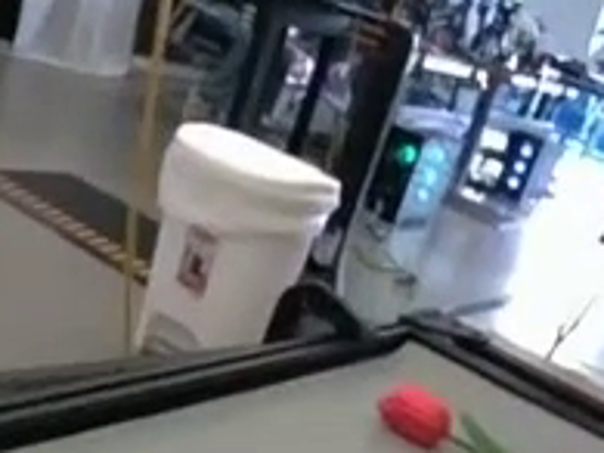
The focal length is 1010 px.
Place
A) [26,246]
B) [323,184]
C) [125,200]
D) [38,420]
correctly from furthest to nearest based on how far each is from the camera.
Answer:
[125,200]
[26,246]
[323,184]
[38,420]

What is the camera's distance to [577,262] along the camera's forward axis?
5.154 metres

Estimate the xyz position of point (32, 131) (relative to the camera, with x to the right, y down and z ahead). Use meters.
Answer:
(-1.221, -0.415, 4.585)

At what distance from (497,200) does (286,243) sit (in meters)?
2.898

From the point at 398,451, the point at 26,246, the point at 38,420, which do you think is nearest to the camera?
the point at 38,420

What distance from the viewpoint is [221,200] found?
2.474m

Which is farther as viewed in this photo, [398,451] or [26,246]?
[26,246]

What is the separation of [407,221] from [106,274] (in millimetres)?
2117

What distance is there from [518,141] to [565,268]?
2.225 ft

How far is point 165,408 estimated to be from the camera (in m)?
0.565

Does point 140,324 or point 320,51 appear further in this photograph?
point 320,51

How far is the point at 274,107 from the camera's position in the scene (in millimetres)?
4561

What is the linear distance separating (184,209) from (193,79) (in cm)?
310.7

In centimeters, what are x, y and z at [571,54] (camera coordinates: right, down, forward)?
(131.1, -82.1, 512.6)

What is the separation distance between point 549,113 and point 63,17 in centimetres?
276.1

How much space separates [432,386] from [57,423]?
12.72 inches

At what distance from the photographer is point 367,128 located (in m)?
3.693

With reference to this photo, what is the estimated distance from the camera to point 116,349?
268.5cm

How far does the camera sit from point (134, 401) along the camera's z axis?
0.543 metres

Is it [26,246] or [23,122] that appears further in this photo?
[23,122]

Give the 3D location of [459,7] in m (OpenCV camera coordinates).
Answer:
(0.761, -1.043, 5.121)

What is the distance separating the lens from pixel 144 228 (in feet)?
12.636

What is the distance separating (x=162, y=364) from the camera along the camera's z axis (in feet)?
1.990
